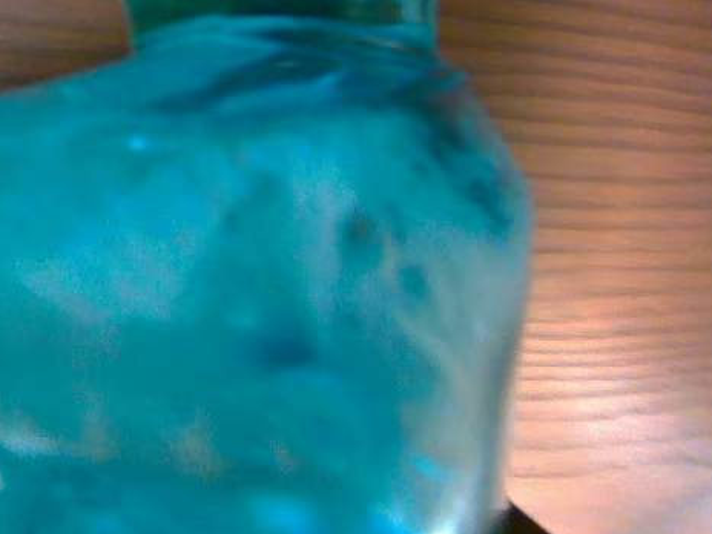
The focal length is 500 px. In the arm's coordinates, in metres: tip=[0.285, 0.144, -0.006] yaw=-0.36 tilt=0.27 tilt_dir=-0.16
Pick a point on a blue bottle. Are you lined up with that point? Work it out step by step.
Blue bottle: at (164, 287)
Where the gripper would land: (277, 428)
Error right in the image ≈ -0.020 m
Error up in the image ≈ 0.035 m
Image right, in the arm's axes = (cos(yaw), sin(yaw)) = (cos(-0.36), sin(-0.36)) = (0.936, -0.352)
Image up, in the arm's axes = (-sin(yaw), cos(yaw)) = (0.352, 0.936)
Move = error right · image right + error up · image up = -0.020 · (0.936, -0.352) + 0.035 · (0.352, 0.936) = (-0.006, 0.040) m
Goal = tip + move = (0.285, 0.144) + (-0.006, 0.040) = (0.279, 0.184) m
Length of the move = √((-0.006)² + 0.040²) = 0.040 m
Lined up (within 0.02 m)? 0.040 ≥ 0.02, so no
